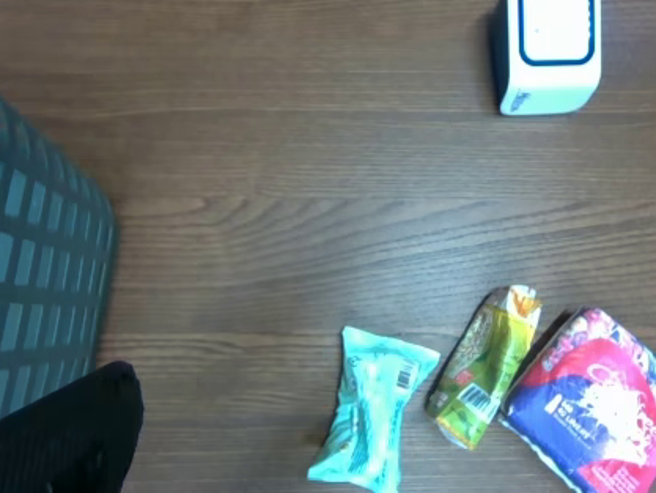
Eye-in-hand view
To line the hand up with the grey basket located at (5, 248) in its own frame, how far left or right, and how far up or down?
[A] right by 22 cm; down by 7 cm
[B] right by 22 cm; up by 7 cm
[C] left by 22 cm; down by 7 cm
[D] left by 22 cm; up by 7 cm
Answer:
[C]
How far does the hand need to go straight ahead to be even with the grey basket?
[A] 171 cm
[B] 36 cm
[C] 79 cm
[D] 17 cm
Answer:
[D]
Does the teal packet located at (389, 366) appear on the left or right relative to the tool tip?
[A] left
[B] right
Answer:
[A]
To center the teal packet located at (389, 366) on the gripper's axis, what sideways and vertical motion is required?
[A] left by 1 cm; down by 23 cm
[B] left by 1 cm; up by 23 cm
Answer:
[A]
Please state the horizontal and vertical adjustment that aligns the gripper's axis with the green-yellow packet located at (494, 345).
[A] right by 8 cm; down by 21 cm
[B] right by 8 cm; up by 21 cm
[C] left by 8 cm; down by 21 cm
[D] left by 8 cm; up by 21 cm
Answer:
[A]
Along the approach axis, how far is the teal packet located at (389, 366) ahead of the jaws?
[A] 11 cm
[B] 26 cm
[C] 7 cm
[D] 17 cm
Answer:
[B]
